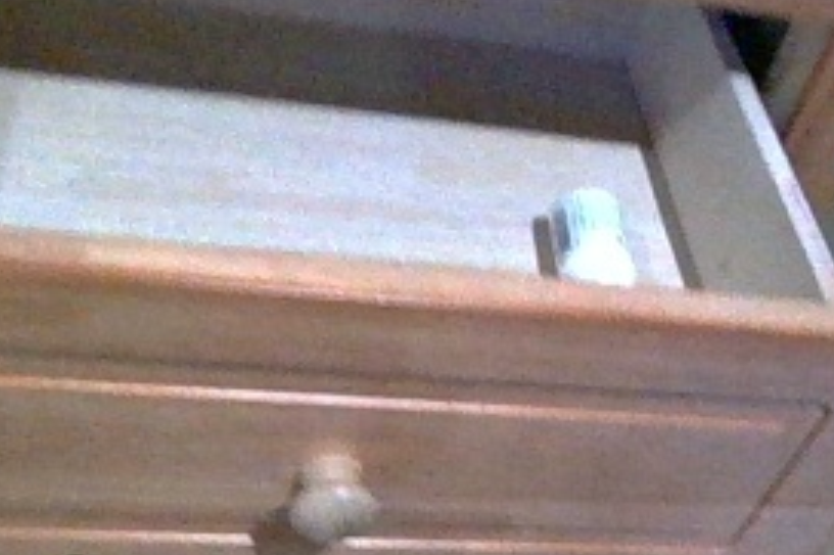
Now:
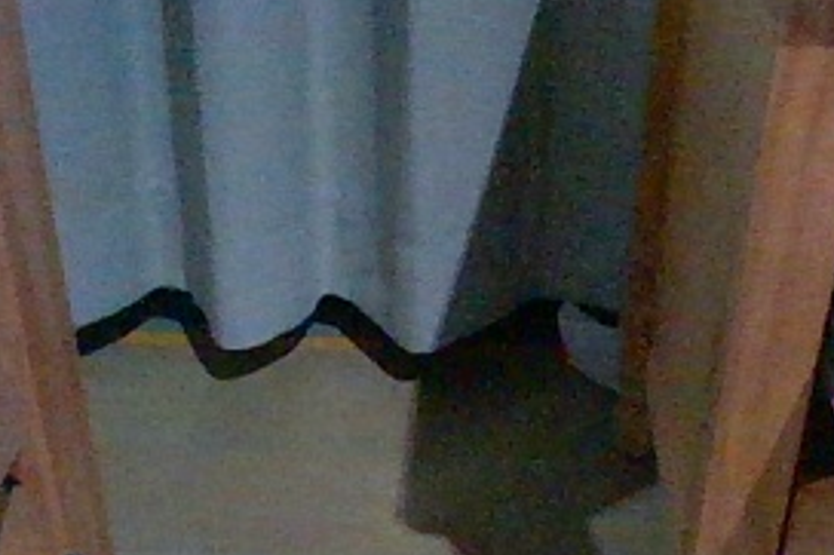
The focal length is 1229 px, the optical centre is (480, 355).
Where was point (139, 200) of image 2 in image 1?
out of view
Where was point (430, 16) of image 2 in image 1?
out of view
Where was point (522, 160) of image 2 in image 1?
out of view
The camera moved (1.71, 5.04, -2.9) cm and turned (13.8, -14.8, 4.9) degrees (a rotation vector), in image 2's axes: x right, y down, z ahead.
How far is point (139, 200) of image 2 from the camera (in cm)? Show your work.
In image 1: out of view, so can't triangulate
Estimated depth ≈ 99.8 cm
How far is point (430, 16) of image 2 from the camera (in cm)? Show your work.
In image 1: out of view, so can't triangulate
Estimated depth ≈ 86.3 cm
